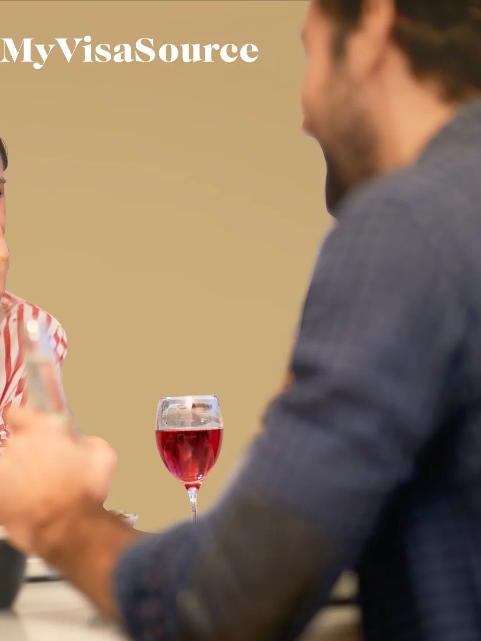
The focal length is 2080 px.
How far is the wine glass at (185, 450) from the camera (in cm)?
220.2
